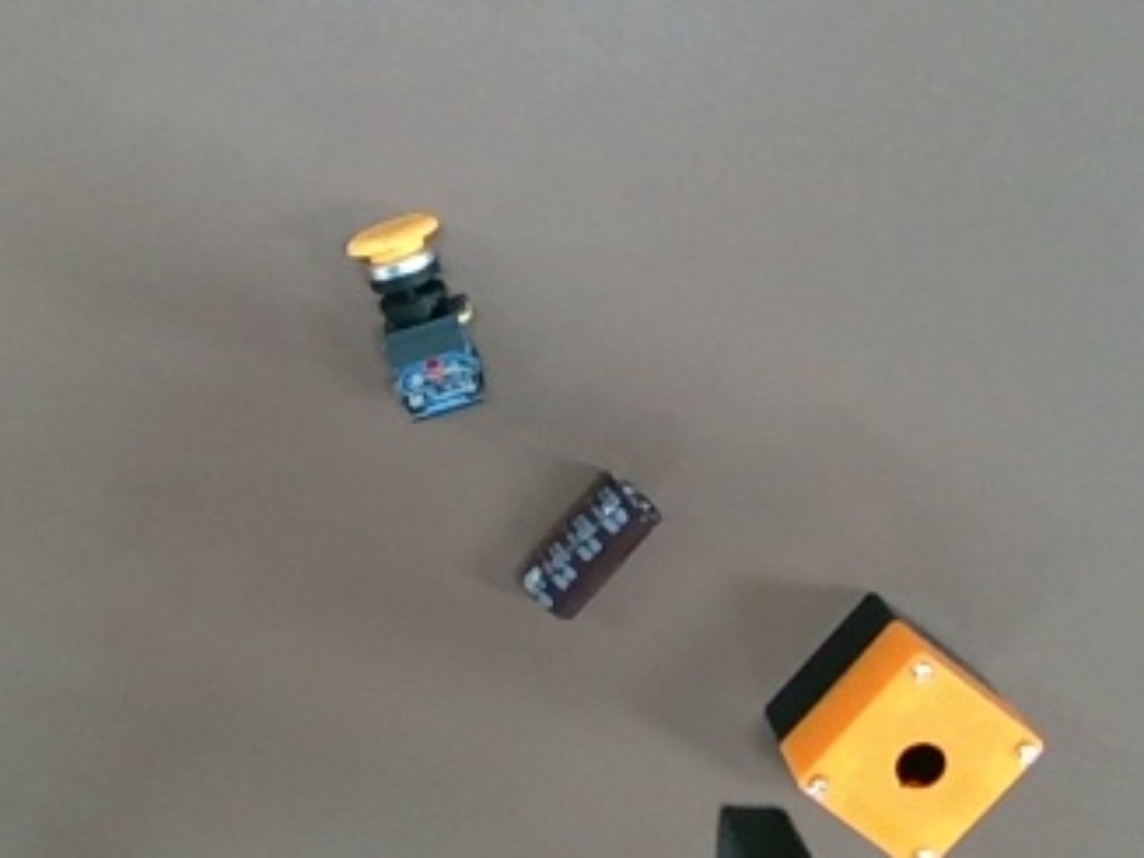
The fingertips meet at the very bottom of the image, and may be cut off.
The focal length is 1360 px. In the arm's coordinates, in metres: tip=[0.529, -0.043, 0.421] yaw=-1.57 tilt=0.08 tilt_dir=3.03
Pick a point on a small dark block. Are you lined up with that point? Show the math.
Small dark block: at (610, 516)
Where the gripper would land: (393, 297)
Error right in the picture ≈ 0.091 m
Error up in the picture ≈ -0.096 m
Picture right, in the arm's axes = (cos(yaw), sin(yaw)) = (cos(-1.57), sin(-1.57)) = (0.001, -1.000)
Picture up, in the arm's axes = (-sin(yaw), cos(yaw)) = (1.000, 0.001)
Move = error right * picture right + error up * picture up = 0.091 * (0.001, -1.000) + (-0.096) * (1.000, 0.001) = (-0.096, -0.091) m
Goal = tip + move = (0.529, -0.043) + (-0.096, -0.091) = (0.433, -0.134) m
Distance to move = sqrt((-0.096)^2 + (-0.091)^2) = 0.132 m
Lined up (within 0.02 m)? 0.132 >= 0.02, so no
